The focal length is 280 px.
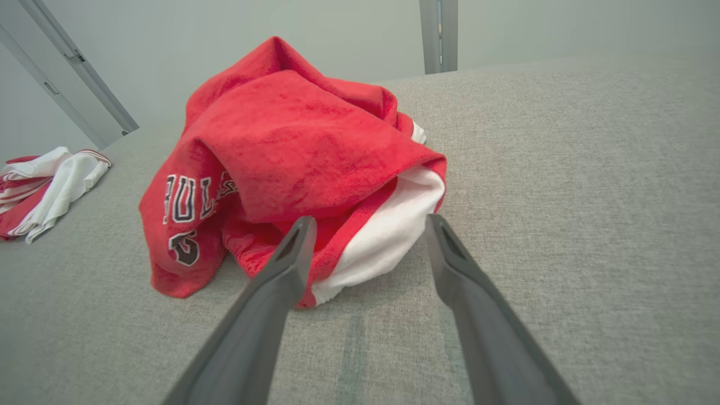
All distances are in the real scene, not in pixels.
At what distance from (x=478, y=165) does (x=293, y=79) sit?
13.7 cm

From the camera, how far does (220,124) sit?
13.6cm

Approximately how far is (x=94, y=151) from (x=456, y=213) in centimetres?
47.0

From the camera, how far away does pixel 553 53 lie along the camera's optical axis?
0.56 metres

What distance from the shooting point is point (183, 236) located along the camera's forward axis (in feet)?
0.50

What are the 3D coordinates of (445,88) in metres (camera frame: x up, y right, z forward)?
(0.128, 0.096, 0.312)

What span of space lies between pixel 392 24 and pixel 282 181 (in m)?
0.60

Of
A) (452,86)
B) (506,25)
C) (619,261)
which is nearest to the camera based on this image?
(619,261)

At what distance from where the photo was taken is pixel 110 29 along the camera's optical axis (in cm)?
70.3

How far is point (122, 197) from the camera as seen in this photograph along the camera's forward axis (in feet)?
0.97

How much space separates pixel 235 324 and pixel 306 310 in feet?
0.31

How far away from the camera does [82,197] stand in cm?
32.8

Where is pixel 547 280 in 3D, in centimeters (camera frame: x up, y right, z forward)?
(-3.9, 9.3, 13.6)

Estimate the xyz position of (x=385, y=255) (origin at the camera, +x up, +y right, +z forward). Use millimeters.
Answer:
(-26, 12, 132)

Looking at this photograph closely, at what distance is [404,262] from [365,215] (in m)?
0.04

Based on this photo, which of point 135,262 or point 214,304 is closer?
point 214,304

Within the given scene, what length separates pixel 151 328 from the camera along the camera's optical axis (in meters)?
0.17

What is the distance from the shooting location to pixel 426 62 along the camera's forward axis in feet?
2.06

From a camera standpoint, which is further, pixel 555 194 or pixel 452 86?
pixel 452 86

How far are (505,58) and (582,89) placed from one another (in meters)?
0.41

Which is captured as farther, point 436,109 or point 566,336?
point 436,109

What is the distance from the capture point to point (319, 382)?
0.13m

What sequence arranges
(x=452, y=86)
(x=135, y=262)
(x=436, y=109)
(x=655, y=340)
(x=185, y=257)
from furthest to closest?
(x=452, y=86)
(x=436, y=109)
(x=135, y=262)
(x=185, y=257)
(x=655, y=340)
